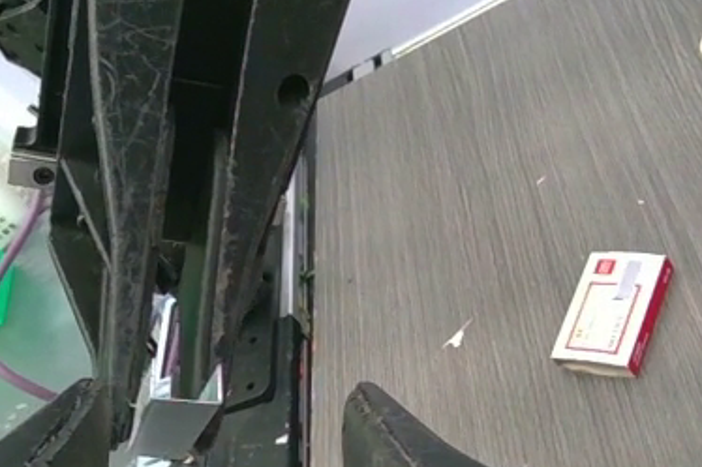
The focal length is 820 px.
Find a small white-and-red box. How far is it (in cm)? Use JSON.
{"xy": [620, 293], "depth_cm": 41.2}
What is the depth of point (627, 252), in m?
0.424
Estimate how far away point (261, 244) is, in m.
0.182
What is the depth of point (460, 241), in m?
0.522
